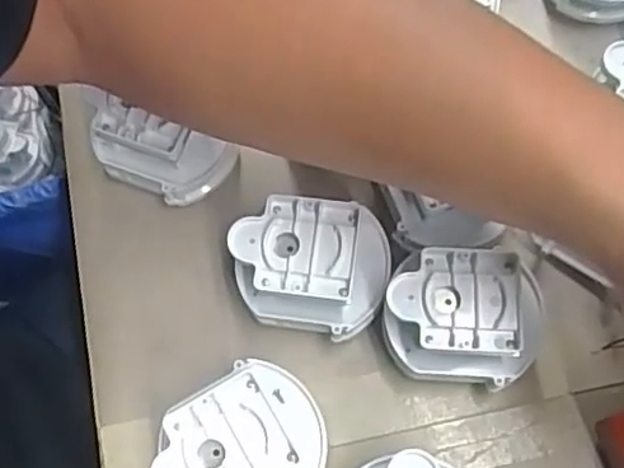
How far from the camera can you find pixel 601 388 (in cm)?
34.2

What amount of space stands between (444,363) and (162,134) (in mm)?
165

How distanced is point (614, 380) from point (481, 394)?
0.208 ft

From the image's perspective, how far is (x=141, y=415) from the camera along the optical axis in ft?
1.133

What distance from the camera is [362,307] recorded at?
33.2 cm

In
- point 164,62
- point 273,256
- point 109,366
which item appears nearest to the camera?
point 164,62

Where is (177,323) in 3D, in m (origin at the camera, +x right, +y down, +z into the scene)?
(-0.067, 0.045, 0.365)

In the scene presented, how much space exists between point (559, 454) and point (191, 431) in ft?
0.556

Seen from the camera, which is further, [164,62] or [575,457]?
[575,457]

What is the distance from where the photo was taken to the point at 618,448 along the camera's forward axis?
31.2 cm

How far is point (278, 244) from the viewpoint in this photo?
12.70 inches

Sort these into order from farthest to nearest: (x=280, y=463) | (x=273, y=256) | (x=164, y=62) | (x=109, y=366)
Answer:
1. (x=109, y=366)
2. (x=273, y=256)
3. (x=280, y=463)
4. (x=164, y=62)

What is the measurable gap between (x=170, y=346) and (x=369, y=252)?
10.8 cm

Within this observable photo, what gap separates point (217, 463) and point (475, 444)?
0.122 m

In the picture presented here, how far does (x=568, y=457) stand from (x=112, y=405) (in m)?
0.215

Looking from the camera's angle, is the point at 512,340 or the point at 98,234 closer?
the point at 512,340

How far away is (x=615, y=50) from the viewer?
1.140 ft

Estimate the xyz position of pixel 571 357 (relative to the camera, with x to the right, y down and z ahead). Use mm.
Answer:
(123, 59, 346)

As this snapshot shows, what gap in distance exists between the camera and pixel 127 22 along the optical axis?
9.76 inches

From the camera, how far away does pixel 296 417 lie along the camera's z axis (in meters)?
0.316

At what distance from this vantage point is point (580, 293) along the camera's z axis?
358 millimetres

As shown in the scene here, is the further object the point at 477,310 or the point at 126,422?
the point at 126,422

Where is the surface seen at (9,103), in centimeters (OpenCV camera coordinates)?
(-29.5, -12.7, 72.2)
